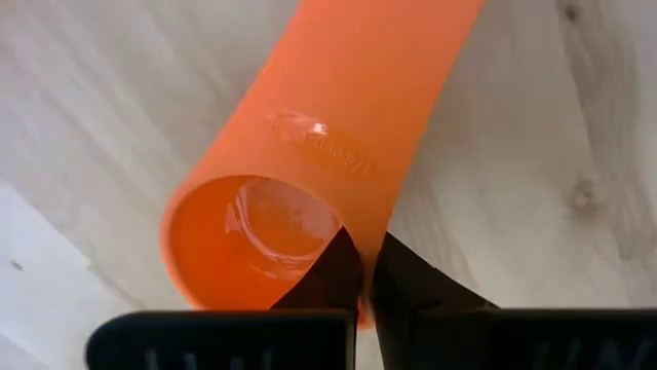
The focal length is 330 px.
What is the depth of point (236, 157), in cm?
8.3
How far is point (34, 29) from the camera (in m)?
0.10
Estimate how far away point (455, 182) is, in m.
0.10
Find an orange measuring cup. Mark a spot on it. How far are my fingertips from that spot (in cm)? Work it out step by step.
Where the fingertips would meet: pixel (362, 246), depth ≈ 11.0 cm
Orange measuring cup: pixel (295, 178), depth ≈ 8.1 cm
Ahead = object depth - fingertip depth = 8.1 - 11.0 = -2.9 cm
Right of the fingertips ≈ -1.9 cm
Down from the fingertips ≈ -2.1 cm
Total distance = √(ahead² + right² + down²) = √((-2.9)² + (-1.9)² + (-2.1)²) = 4.1 cm
